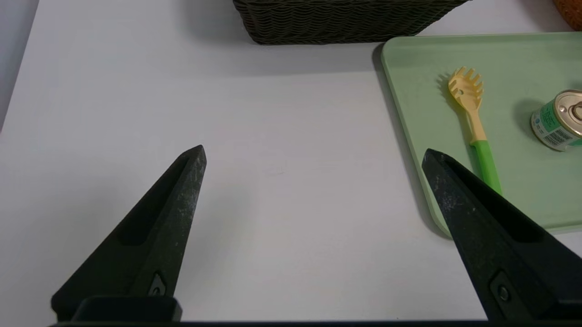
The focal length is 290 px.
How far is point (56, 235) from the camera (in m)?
0.261
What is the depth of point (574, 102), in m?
0.331
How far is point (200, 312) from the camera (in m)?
0.246
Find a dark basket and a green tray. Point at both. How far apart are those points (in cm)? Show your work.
Dark basket: at (283, 22), depth ≈ 32.7 cm
Green tray: at (528, 64), depth ≈ 39.8 cm
Gap in the image plane ≈ 33.5 cm
Depth gap = 39.8 - 32.7 = 7.1 cm
Total distance = √(gap in the image plane² + depth gap²) = √(33.5² + 7.1²) = 34.2 cm
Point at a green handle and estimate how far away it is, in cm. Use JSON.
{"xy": [482, 144], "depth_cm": 32.2}
